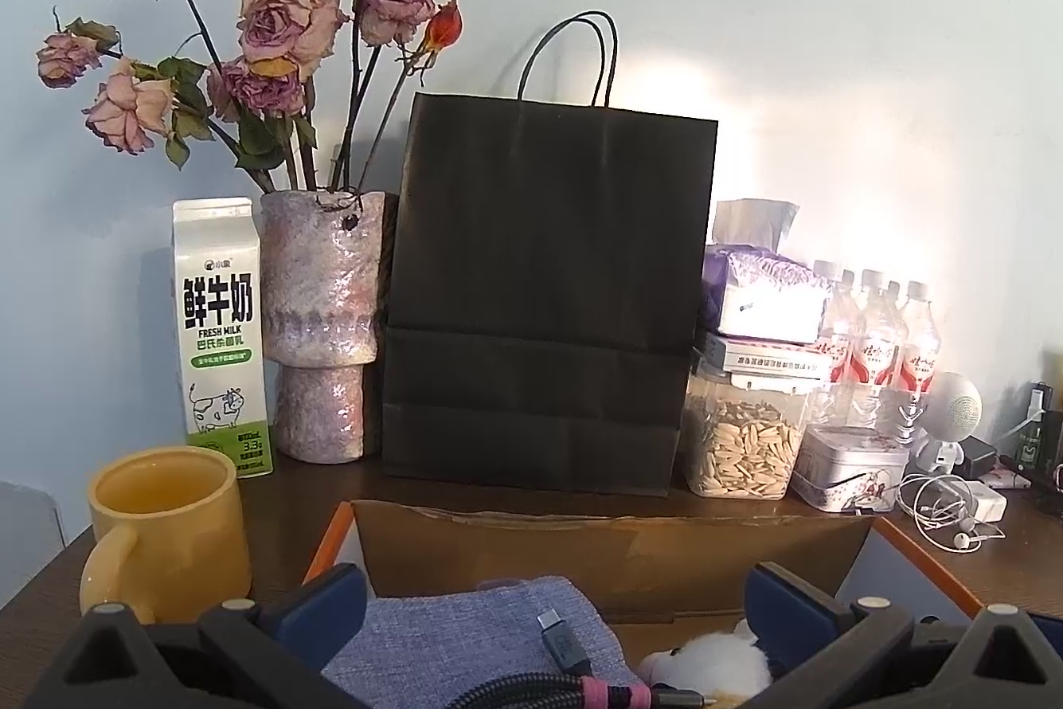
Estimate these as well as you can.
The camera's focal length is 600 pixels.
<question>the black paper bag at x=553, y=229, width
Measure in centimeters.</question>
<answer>24.6 cm</answer>
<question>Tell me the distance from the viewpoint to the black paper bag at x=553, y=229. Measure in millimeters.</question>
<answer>458 mm</answer>
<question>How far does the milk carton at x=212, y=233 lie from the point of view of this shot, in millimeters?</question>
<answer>390 mm</answer>
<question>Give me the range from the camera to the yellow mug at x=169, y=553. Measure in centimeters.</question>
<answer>25.5 cm</answer>
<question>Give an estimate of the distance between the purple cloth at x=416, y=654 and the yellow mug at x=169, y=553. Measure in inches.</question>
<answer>6.2 in</answer>
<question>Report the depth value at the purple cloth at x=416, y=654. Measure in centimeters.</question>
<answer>20.5 cm</answer>
